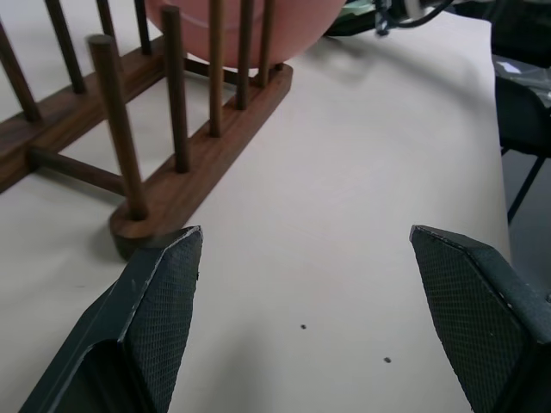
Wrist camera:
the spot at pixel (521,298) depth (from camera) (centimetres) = 6
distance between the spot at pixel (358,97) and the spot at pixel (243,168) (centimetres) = 15
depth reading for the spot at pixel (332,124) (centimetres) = 26
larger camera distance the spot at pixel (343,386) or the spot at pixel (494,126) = spot at pixel (494,126)
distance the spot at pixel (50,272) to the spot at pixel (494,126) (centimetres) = 34
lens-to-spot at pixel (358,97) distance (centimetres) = 30
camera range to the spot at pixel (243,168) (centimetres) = 22
